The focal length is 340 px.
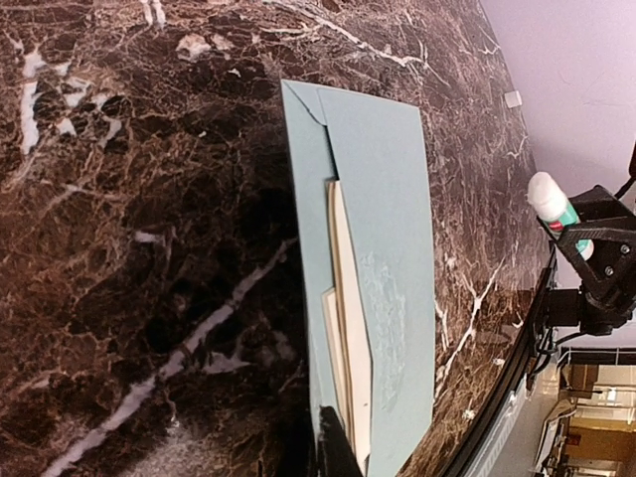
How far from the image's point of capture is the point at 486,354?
294 mm

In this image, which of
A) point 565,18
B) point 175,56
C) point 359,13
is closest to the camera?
point 175,56

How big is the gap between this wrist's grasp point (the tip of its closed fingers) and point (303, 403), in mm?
58

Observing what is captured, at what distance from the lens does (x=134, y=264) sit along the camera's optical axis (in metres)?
0.105

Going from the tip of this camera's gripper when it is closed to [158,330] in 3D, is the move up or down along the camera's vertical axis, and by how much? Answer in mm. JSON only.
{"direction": "up", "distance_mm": 23}

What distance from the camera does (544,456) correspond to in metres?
0.568

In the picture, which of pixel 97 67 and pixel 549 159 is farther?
pixel 549 159

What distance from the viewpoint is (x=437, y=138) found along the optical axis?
25.3 cm

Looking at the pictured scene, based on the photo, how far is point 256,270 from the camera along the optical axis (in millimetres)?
137

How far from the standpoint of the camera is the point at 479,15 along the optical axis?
44.4 centimetres

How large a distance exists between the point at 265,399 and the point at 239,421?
0.049 ft

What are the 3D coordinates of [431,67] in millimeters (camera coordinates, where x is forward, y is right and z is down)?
(266, 109, -155)

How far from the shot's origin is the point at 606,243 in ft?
0.614

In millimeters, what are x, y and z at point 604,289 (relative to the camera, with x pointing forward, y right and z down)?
(188, 223, 38)

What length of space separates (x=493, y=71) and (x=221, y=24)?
1.484ft

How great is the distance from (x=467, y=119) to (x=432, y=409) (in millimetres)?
270

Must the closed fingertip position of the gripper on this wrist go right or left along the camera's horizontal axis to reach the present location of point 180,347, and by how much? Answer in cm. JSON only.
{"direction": "left", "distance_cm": 4.9}

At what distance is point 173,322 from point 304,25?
0.166 meters

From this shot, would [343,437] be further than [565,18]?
No

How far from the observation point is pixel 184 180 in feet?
0.390

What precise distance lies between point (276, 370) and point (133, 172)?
0.320ft

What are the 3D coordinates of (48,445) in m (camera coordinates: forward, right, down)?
(0.075, -0.087, 0.068)

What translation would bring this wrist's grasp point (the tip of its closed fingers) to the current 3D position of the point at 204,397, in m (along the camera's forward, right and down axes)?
(0.024, -0.042, 0.006)

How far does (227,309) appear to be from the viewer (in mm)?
127

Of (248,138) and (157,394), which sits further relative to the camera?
(248,138)

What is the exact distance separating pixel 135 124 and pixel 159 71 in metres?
0.025

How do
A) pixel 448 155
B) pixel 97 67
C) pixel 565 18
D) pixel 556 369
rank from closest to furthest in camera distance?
pixel 97 67
pixel 448 155
pixel 565 18
pixel 556 369
